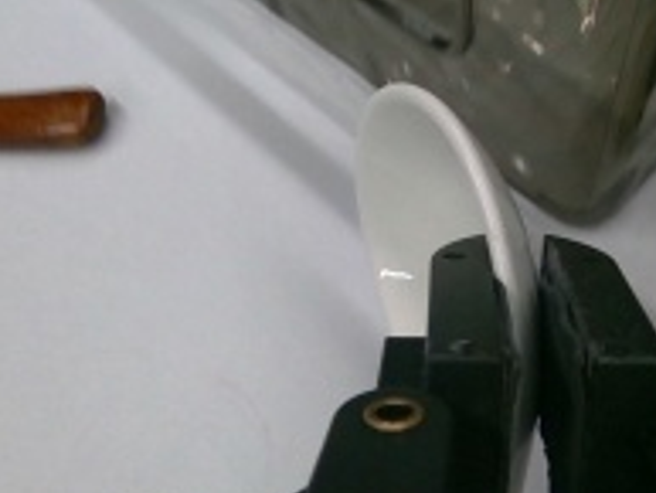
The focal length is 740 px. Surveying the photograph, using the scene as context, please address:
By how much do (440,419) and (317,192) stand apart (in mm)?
107

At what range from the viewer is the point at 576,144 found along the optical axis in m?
0.133

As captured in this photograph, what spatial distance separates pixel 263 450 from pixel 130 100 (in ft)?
0.320

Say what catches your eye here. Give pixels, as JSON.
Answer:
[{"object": "white spoon", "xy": [436, 195]}]

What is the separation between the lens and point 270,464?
14.0 cm

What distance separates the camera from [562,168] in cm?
14.1

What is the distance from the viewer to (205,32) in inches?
7.93

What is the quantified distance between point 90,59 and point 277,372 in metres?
0.104

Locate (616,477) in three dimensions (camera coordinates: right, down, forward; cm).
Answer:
(2.8, 2.3, 6.9)

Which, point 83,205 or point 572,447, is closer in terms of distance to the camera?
point 572,447

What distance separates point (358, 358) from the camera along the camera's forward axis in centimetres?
14.7

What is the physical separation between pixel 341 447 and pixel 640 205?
0.114 m

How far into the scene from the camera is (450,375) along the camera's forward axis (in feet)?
0.238

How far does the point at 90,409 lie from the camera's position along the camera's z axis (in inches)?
5.99

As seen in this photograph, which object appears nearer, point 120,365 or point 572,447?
point 572,447

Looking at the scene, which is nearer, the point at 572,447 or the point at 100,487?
the point at 572,447

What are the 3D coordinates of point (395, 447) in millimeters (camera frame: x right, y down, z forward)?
(6, 17, 64)

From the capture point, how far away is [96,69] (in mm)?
200
